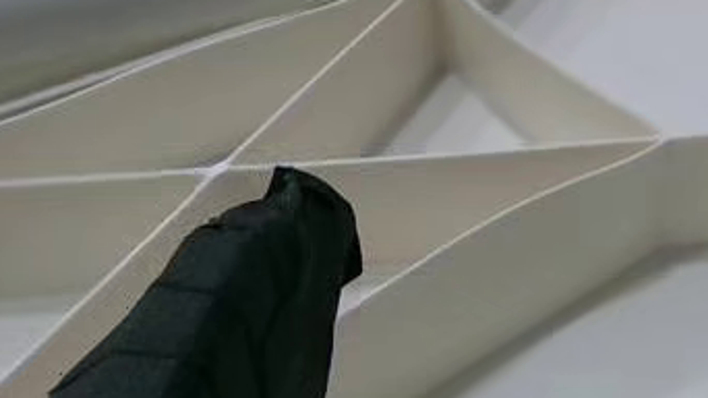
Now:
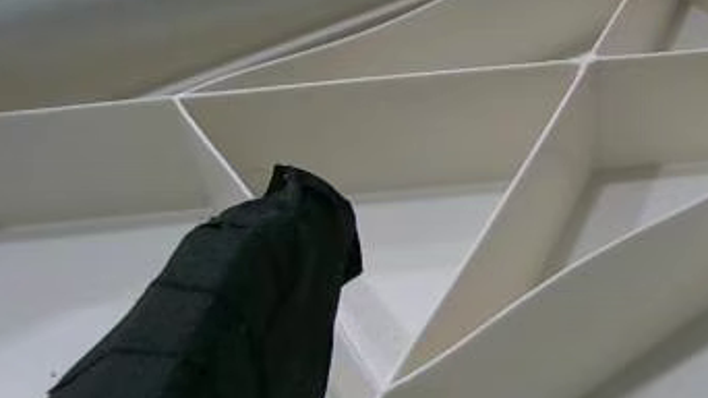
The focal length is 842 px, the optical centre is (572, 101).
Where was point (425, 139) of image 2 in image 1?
[81, 258]
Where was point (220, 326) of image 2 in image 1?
on the gripper
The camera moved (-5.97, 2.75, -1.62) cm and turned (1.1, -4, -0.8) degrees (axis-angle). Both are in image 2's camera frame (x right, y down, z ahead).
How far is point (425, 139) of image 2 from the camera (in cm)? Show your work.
Match in image 1: (81, 258)
Lens distortion: too large to triangulate
Depth by eye ≈ 20.5 cm
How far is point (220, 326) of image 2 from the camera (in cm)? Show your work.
Match in image 1: it moves with the camera, so can't triangulate
Depth by eye ≈ 6.9 cm
